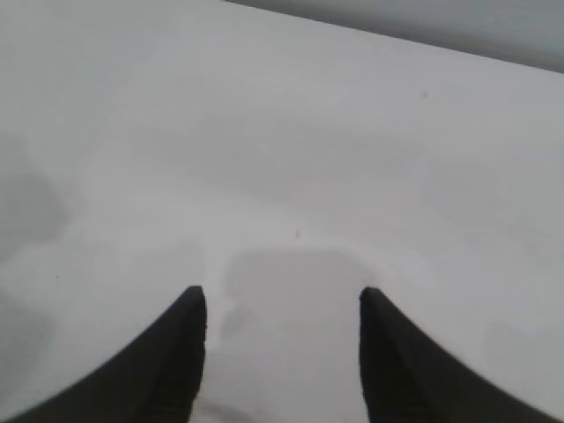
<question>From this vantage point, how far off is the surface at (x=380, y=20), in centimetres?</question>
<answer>Somewhere near 38.1 cm.</answer>
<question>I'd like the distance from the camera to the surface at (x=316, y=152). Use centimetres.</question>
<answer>Close to 28.7 cm.</answer>
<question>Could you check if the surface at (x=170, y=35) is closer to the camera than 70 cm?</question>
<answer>Yes.</answer>
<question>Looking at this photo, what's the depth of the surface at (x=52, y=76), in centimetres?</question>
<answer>It's about 31.9 cm away.</answer>
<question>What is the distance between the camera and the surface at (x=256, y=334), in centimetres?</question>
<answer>About 24.5 cm.</answer>
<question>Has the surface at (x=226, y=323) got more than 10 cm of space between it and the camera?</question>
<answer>Yes.</answer>
